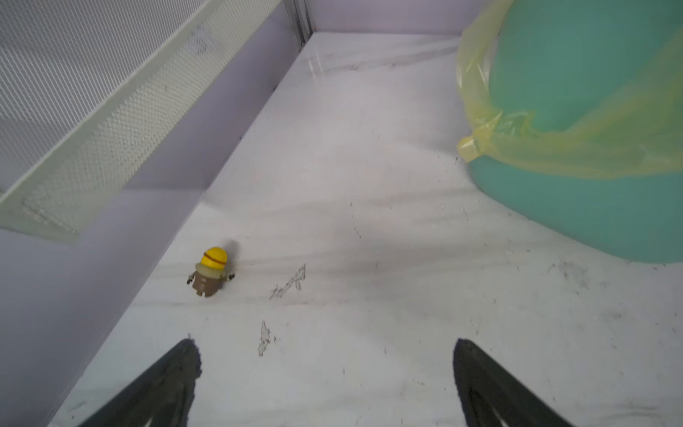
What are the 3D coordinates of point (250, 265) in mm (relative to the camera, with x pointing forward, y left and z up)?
(282, 103, -55)

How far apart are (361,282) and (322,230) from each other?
6.9 centimetres

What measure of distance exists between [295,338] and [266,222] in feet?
0.419

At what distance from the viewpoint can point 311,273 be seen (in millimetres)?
266

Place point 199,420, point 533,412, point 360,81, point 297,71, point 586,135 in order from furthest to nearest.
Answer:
point 297,71 → point 360,81 → point 199,420 → point 586,135 → point 533,412

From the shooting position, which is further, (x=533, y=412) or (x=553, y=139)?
(x=553, y=139)

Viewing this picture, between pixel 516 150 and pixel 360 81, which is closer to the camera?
pixel 516 150

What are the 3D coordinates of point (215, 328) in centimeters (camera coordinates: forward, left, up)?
(25.7, 13.0, -11.0)

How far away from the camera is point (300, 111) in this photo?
0.388 metres

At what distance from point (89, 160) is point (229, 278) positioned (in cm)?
15.8

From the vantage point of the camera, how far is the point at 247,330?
25.0cm

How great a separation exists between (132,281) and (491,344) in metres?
0.399

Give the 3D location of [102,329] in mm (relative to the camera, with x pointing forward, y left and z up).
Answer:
(285, 280, -127)

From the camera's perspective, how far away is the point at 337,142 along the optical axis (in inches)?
13.52

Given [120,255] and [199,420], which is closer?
[199,420]

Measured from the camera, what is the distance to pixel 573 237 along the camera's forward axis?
0.233 meters

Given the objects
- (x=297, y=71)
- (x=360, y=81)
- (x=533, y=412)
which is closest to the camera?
(x=533, y=412)

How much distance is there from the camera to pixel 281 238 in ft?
0.953

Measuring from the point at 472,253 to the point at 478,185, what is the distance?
0.071 m

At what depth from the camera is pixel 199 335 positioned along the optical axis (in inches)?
10.07

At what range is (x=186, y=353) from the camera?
0.085 metres

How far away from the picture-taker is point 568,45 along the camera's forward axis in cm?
13.9

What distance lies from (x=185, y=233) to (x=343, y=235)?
0.678 feet
